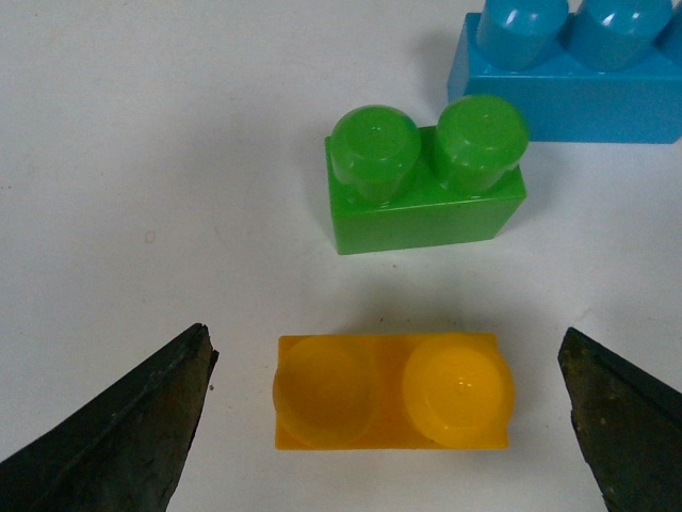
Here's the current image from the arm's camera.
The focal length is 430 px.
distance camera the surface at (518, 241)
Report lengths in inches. 6.7
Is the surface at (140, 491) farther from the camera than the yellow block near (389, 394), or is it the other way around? yellow block near (389, 394)
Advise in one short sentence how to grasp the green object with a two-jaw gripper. Close the jaws gently on opposite sides of its body and keep clear of the blue one nearby.
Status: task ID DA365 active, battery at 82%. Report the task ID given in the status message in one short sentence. The task ID is DA365.
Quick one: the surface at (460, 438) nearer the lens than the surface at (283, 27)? yes
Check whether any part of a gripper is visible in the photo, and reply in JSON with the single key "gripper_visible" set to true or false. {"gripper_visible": true}
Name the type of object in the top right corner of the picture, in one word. Block
